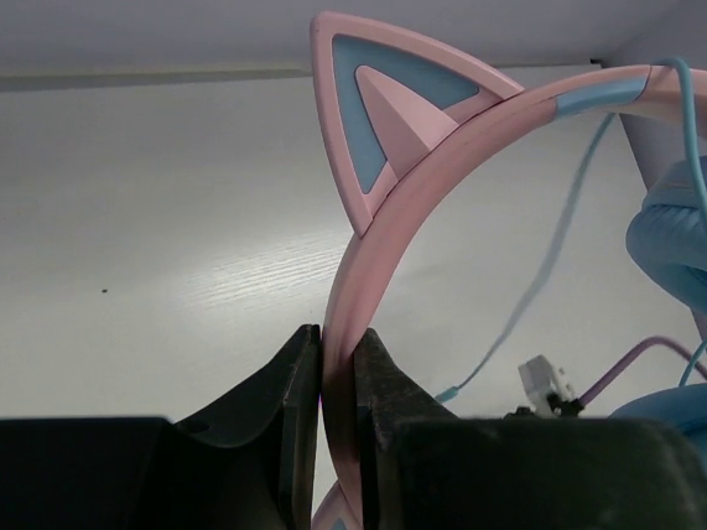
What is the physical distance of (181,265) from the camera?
0.492 metres

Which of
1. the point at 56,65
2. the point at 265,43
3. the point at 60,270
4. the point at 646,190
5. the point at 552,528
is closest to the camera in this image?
the point at 552,528

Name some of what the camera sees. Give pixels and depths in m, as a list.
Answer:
- pink headband [390,207]: 0.119 m

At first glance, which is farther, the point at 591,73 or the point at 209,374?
the point at 209,374

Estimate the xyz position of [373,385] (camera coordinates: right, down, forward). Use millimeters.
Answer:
(4, 24, 95)

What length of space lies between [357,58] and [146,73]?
0.498m

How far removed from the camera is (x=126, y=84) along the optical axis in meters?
0.519

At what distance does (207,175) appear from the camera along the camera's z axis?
527mm

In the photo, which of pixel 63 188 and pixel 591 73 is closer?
pixel 591 73

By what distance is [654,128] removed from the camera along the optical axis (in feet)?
2.574

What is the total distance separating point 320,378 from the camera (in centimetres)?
12.7

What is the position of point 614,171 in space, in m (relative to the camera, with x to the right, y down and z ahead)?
(0.423, -0.151, 0.781)

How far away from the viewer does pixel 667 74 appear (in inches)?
4.75

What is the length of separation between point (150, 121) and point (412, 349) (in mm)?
384

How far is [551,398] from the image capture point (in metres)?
0.381

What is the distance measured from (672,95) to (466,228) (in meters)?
0.523

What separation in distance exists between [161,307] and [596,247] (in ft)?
2.005

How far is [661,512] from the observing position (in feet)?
0.096
